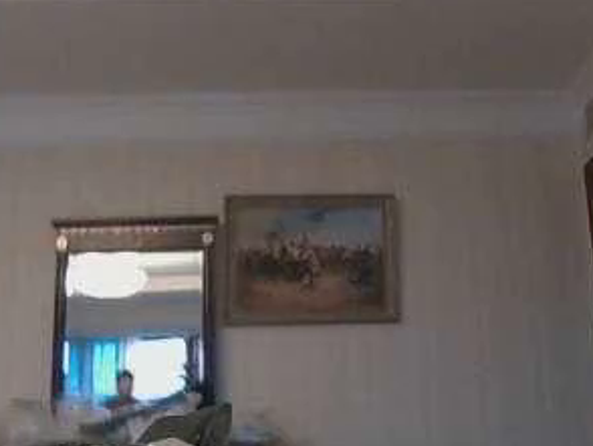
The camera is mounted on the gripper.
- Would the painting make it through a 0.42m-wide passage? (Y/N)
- N
